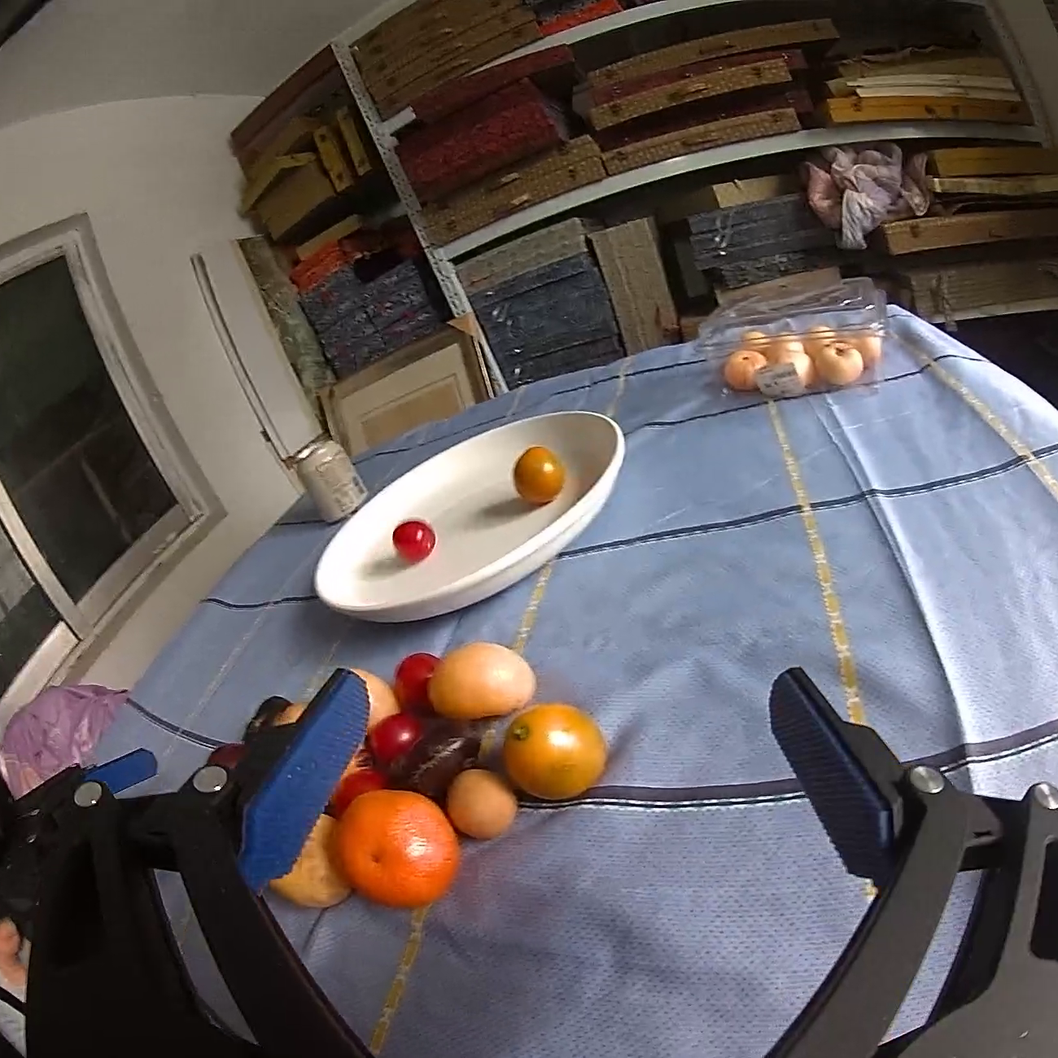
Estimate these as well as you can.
Is the small orange @ (536, 475) less broad than 9 centimeters?
yep
Which direction in the image, down or up, should the white plate @ (491, 538) be moved toward the orange fruit @ (396, 846)?
down
The orange fruit @ (396, 846) remains still. In the picture, must the small red fruit @ (414, 670) travel down or up to get to it?
down
With respect to the small orange @ (536, 475), where is the orange fruit @ (396, 846) in depth from the camera: farther or closer?
closer
To be placed on the orange fruit @ (396, 846), does the small orange @ (536, 475) have to go down or up in the frame?
down
Answer farther or closer: relative to the camera, which way must the small red fruit @ (414, 670) move to reach the orange fruit @ (396, 846)?
closer
If the white plate @ (491, 538) were pushed to the small red fruit @ (414, 670), would it move closer to the viewer or farther from the viewer?
closer
